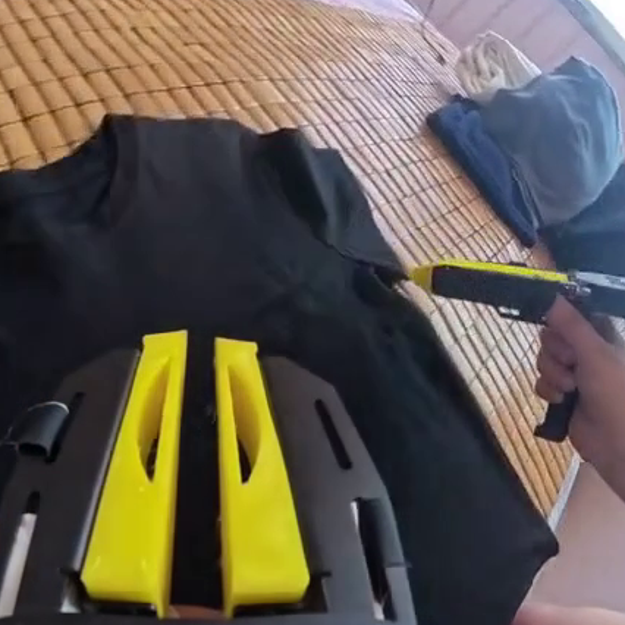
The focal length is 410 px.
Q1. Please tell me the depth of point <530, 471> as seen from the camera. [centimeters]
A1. 40.8

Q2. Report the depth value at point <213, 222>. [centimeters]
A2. 30.1

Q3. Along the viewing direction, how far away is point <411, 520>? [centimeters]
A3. 29.3

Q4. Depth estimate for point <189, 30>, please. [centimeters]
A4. 42.5

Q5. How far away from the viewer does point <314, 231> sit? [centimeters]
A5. 35.2

